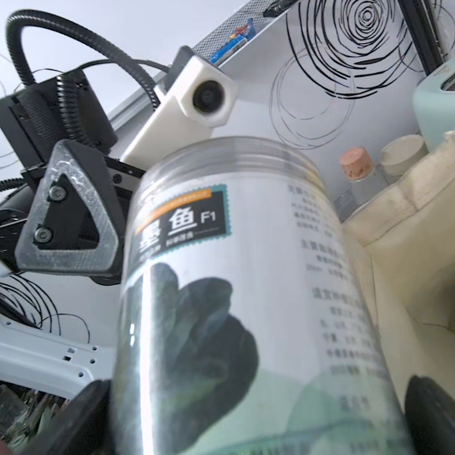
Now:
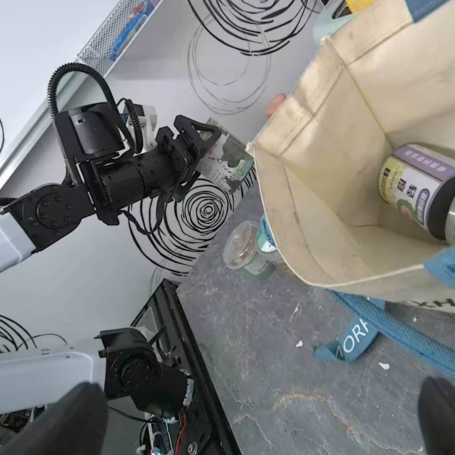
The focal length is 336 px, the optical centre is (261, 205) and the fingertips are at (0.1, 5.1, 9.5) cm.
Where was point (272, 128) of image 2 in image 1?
[366, 215]
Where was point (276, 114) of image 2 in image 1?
[374, 198]
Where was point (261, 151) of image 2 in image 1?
[349, 236]
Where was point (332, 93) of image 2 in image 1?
[444, 192]
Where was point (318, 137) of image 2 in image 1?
[413, 233]
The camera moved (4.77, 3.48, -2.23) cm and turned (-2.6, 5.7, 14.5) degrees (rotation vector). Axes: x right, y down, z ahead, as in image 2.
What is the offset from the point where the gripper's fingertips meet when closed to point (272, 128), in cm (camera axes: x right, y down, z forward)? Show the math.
Same point in image 1: (366, 215)
Lens distortion: small
Without the rotation = (366, 215) rotated by (2.6, -5.7, -14.5) degrees = (328, 178)
Parallax in x = 328 - 272 = 56 px
Pixels from centre = 328 - 261 = 67 px
Depth = (focal length · move right - pixels from centre · move ahead) / parallax = (336 · 4.77 - 67 · (-2.23)) / 56 = (1602.72 - (-149.41)) / 56 = 1752.13 / 56 = 31.3 cm
Right of the camera ≈ 1.0 cm
Down from the camera ≈ -6.6 cm
From the fingertips = (right, down, depth) - fingertips = (1.0, -6.6, 31.3) - (0.1, 5.1, 9.5) = (0.9, -11.7, 21.8) cm
Between the fingers? no
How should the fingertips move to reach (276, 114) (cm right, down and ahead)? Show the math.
Same point in image 1: (374, 198)
Lens distortion: small
Without the rotation = (374, 198) rotated by (2.6, -5.7, -14.5) degrees = (332, 160)
Parallax in x = 332 - 276 = 56 px
Pixels from centre = 332 - 261 = 71 px
Depth = (focal length · move right - pixels from centre · move ahead) / parallax = (336 · 4.77 - 71 · (-2.23)) / 56 = (1602.72 - (-158.33)) / 56 = 1761.05 / 56 = 31.4 cm
Right of the camera ≈ 1.4 cm
Down from the camera ≈ -7.9 cm
From the fingertips = (right, down, depth) - fingertips = (1.4, -7.9, 31.4) - (0.1, 5.1, 9.5) = (1.3, -13.0, 21.9) cm
Between the fingers? no
